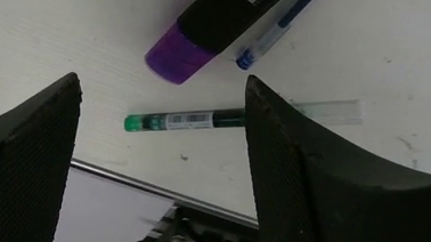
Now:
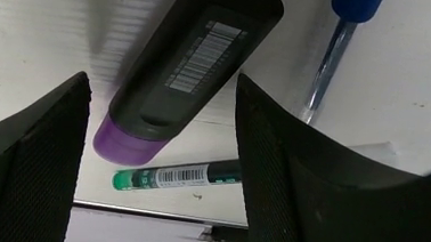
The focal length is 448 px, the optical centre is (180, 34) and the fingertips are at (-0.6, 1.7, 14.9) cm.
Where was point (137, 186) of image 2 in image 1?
[146, 128]
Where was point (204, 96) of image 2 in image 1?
[260, 9]
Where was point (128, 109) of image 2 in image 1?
[198, 15]
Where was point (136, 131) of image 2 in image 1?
[197, 38]
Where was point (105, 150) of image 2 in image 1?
[158, 62]
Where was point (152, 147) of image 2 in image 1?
[199, 59]
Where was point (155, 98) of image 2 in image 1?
[227, 5]
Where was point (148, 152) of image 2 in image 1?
[194, 67]
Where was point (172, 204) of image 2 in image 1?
[156, 167]
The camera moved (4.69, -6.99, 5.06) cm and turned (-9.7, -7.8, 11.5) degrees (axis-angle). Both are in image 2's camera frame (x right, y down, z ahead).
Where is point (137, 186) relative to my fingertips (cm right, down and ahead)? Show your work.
In image 1: (146, 128)
Lens distortion: small
Corrected for the turn = (146, 128) rotated by (9.7, 7.8, -11.5) degrees = (218, 50)
Parallax in y = 50 - 186 = -136 px
Pixels from centre = 50 - 34 = 16 px
Depth = (focal length * move down - pixels from centre * move ahead) / parallax = (448 * (-6.99) - 16 * 5.06) / (-136) = (-3131.52 - 80.96) / (-136) = -3212.48 / (-136) = 23.6 cm
Right of the camera = (x - centre x) * depth / focal length = (137 - 180) * 23.6 / 448 = -2.3 cm
Down from the camera = (y - centre y) * depth / focal length = (186 - 34) * 23.6 / 448 = 8.0 cm
Offset = (right, down, depth) - fingertips = (-2.3, 8.0, 23.6) - (-0.6, 1.7, 14.9) = (-1.7, 6.3, 8.7) cm
Is that point where the fingertips would close? no
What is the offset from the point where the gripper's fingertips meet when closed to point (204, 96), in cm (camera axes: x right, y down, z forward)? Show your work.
In image 1: (260, 9)
Lens distortion: small
Corrected for the turn = (260, 9) rotated by (9.7, 7.8, -11.5) degrees = (313, -93)
Parallax in y = -93 - 96 = -189 px
Pixels from centre = -93 - 34 = -127 px
Depth = (focal length * move down - pixels from centre * move ahead) / parallax = (448 * (-6.99) - (-127) * 5.06) / (-189) = (-3131.52 - (-642.62)) / (-189) = -2488.9 / (-189) = 13.2 cm
Right of the camera = (x - centre x) * depth / focal length = (204 - 180) * 13.2 / 448 = 0.7 cm
Down from the camera = (y - centre y) * depth / focal length = (96 - 34) * 13.2 / 448 = 1.8 cm
Offset = (right, down, depth) - fingertips = (0.7, 1.8, 13.2) - (-0.6, 1.7, 14.9) = (1.3, 0.1, -1.7) cm
Is that point where the fingertips would close? maybe
